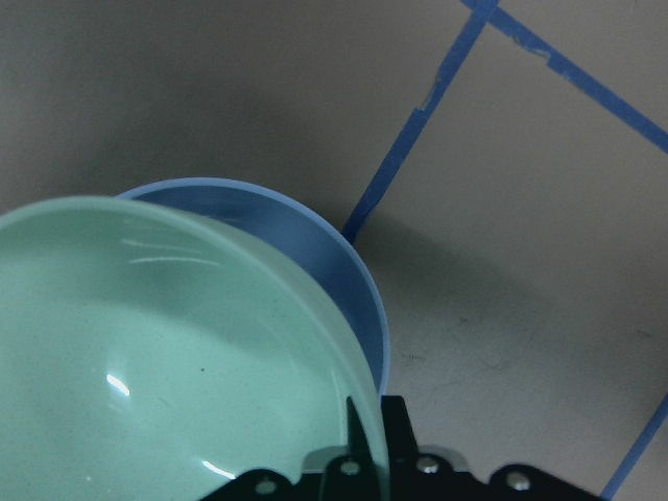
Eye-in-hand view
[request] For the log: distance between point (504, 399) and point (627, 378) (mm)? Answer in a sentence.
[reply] As the crow flies, point (504, 399) to point (627, 378) is 82 millimetres.
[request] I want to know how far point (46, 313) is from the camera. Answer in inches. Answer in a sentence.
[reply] Relative to the camera, point (46, 313) sits at a depth of 6.8 inches.
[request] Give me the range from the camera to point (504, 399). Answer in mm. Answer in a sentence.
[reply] Point (504, 399) has a depth from the camera of 295 millimetres.
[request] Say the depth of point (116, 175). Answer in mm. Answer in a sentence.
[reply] In this image, the depth of point (116, 175) is roughly 249 millimetres.
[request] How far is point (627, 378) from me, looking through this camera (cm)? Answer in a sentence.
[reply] Point (627, 378) is at a depth of 30.4 centimetres.
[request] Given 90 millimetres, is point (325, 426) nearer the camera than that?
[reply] no
